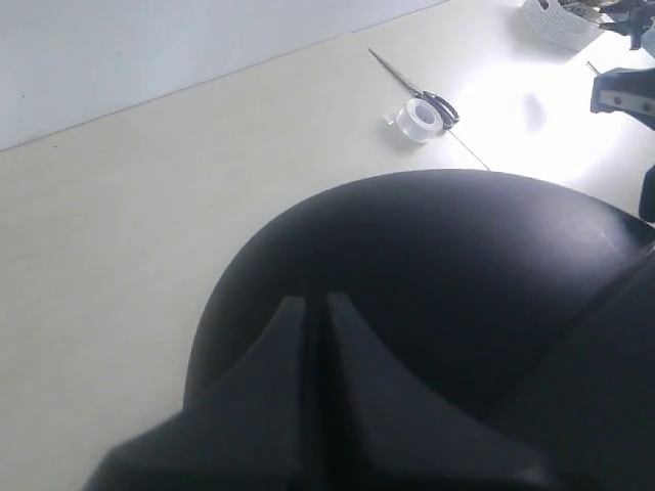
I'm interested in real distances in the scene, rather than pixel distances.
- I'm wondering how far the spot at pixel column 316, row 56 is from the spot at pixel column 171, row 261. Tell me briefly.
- About 45 centimeters.
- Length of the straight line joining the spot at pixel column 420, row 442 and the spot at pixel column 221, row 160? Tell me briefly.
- Around 57 centimeters.
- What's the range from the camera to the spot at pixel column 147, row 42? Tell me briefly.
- Estimated at 52 centimeters.
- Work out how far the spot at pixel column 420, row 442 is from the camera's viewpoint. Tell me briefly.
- Looks like 6 centimeters.
